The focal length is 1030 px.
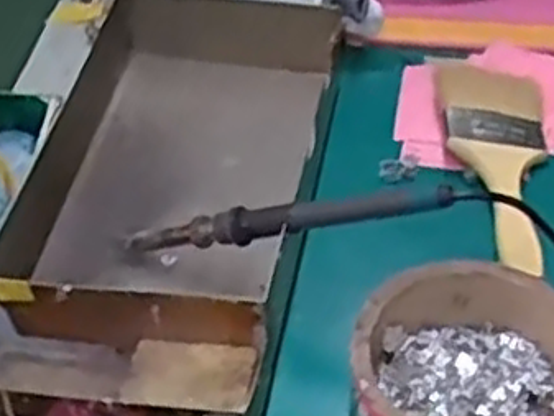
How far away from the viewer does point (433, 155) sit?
27.59 inches

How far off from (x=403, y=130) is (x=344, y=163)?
0.062 metres

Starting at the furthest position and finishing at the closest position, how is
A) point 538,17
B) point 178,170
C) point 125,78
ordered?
point 538,17 → point 125,78 → point 178,170

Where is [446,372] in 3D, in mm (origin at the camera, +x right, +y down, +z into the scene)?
(92, 89, 568)

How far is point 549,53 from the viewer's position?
775 mm

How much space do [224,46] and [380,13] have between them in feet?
0.397

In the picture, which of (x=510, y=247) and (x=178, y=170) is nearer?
(x=510, y=247)

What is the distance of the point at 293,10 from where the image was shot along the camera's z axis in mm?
715

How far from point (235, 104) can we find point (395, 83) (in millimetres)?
121

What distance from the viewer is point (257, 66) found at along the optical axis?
2.425 feet

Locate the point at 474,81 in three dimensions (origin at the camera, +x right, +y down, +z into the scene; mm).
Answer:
(138, -89, 724)

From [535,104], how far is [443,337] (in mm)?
212

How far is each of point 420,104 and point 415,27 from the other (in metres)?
0.097

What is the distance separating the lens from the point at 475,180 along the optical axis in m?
0.681

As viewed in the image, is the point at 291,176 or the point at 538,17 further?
the point at 538,17

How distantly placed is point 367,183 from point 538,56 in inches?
7.12

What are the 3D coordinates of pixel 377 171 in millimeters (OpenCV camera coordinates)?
(66, -24, 685)

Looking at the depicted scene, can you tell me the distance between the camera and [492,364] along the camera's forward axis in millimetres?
576

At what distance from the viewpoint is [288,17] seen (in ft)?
2.356

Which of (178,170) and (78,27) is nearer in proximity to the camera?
(178,170)

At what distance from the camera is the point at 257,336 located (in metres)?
0.548

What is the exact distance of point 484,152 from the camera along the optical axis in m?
0.685

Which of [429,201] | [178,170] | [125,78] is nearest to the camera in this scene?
[429,201]
